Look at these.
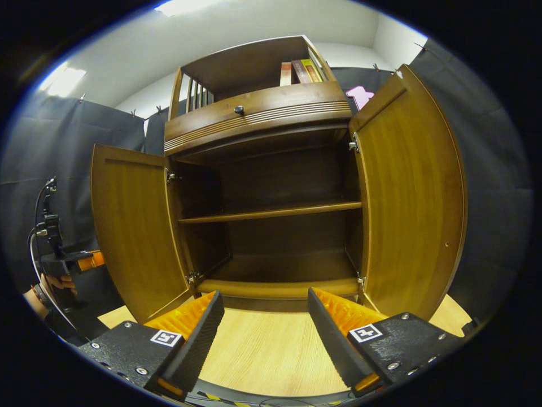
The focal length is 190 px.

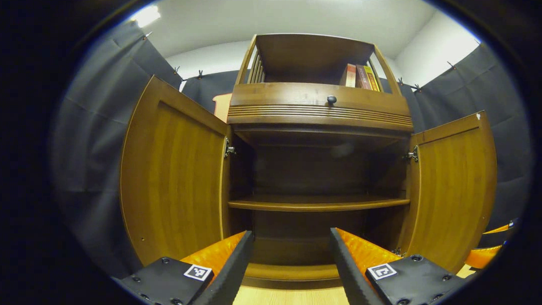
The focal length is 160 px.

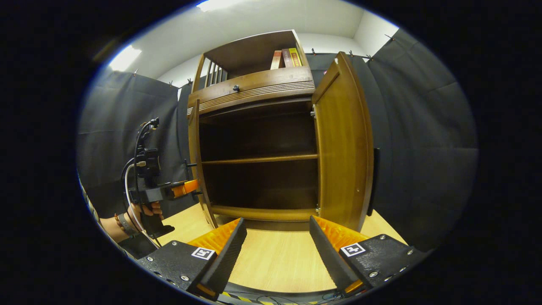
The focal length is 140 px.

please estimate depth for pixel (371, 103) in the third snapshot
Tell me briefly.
Estimated at 751 millimeters.
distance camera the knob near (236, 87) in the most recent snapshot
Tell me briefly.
About 462 millimeters.
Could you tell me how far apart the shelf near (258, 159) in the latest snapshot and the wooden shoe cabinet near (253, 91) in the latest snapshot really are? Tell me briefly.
About 305 millimeters.
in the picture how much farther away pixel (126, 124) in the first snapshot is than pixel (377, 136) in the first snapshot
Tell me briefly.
619 millimeters, approximately.
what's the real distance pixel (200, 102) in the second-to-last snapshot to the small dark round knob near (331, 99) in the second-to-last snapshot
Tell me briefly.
roughly 1035 millimeters
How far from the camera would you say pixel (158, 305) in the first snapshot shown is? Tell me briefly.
Roughly 400 millimeters from the viewpoint.
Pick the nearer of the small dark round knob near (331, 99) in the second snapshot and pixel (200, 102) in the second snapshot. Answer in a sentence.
The small dark round knob near (331, 99) in the second snapshot is nearer the lens.
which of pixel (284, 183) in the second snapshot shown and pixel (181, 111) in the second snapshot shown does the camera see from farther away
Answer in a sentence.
Pixel (284, 183) in the second snapshot shown sits farther back.
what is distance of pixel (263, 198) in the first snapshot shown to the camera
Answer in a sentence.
Its depth is about 872 millimeters.
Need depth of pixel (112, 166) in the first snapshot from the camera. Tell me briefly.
Approximately 328 millimeters.
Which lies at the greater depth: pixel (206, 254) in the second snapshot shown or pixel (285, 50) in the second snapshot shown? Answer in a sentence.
Pixel (285, 50) in the second snapshot shown sits farther back.
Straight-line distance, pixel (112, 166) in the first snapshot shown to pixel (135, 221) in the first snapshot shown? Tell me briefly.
roughly 188 millimeters
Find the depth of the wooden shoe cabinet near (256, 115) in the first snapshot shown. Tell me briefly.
Estimated at 443 millimeters.
